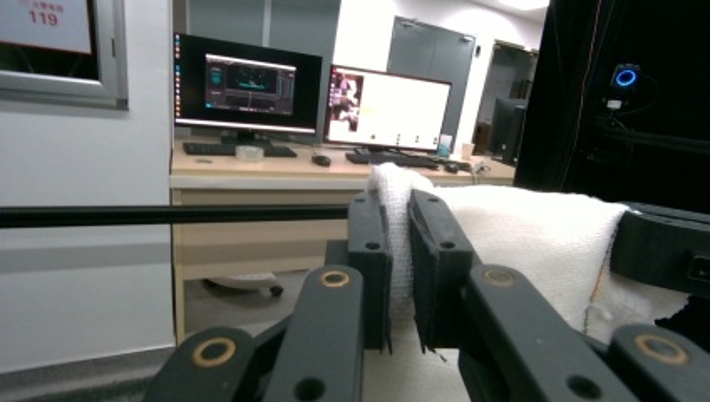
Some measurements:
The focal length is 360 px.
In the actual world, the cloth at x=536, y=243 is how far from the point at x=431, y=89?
1.78 meters or so.
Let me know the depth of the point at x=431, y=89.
I'd estimate 1.77 meters.
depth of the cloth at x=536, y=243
It's about 0.11 meters away.
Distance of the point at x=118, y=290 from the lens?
The depth is 1.15 meters.
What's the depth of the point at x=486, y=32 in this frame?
Estimated at 5.24 meters.
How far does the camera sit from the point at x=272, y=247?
It's about 1.39 meters away.
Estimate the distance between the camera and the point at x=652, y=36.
Looks like 1.24 meters.
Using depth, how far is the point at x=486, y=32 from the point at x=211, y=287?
Somewhere around 5.20 meters.
